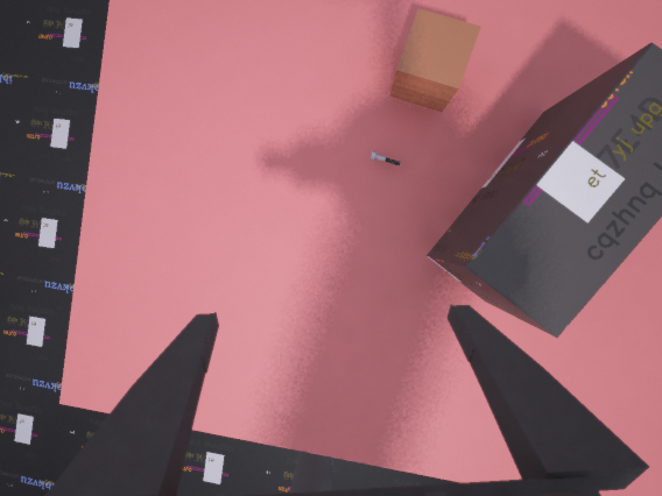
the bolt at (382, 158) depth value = 25 centimetres
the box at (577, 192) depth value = 16 centimetres
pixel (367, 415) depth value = 26 centimetres
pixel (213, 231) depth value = 27 centimetres
